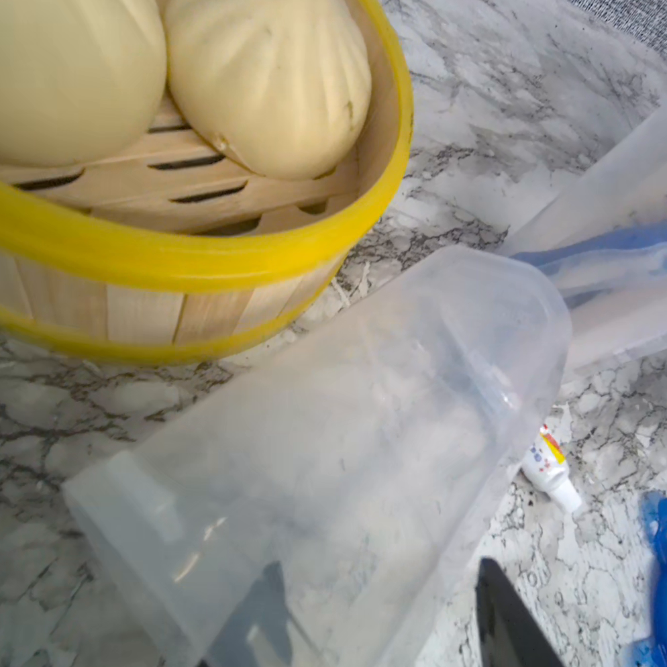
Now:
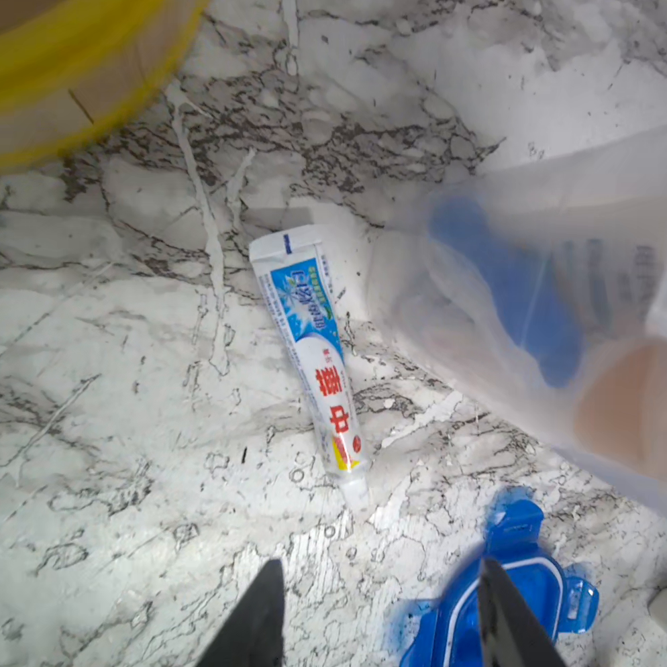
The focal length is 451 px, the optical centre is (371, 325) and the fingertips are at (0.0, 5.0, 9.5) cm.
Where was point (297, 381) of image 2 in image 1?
[455, 431]
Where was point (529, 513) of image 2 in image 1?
out of view
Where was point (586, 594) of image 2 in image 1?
out of view
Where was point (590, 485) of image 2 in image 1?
out of view
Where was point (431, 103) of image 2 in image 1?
[459, 213]
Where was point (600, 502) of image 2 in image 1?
out of view
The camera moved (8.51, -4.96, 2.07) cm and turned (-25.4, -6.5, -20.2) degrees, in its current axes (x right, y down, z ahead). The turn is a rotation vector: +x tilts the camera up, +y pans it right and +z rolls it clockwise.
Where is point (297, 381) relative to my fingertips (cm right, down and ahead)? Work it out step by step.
Same point in image 1: (455, 431)
Lens distortion: small
Without the rotation = (455, 431) rotated by (25.4, 6.5, 20.2) degrees = (500, 264)
Parallax in x = 500 - 297 = 203 px
Pixels from centre = 500 - 371 = 129 px
Depth = (focal length * move right - pixels from centre * move ahead) / parallax = (451 * 8.51 - 129 * 2.07) / 203 = (3838.01 - 267.03) / 203 = 3570.98 / 203 = 17.6 cm
Right of the camera ≈ -2.9 cm
Down from the camera ≈ 2.0 cm
Offset = (right, down, depth) - fingertips = (-2.9, 2.0, 17.6) - (0.0, 5.0, 9.5) = (-2.9, -3.0, 8.1) cm
Between the fingers? no
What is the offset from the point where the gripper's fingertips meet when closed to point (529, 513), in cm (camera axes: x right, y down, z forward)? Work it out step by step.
Same point in image 1: out of view, so can't triangulate
Depth ≈ 22.8 cm
Right of the camera ≈ 8.0 cm
Down from the camera ≈ 8.9 cm
Offset = (right, down, depth) - fingertips = (8.0, 8.9, 22.8) - (0.0, 5.0, 9.5) = (8.0, 3.9, 13.3) cm
Between the fingers? no
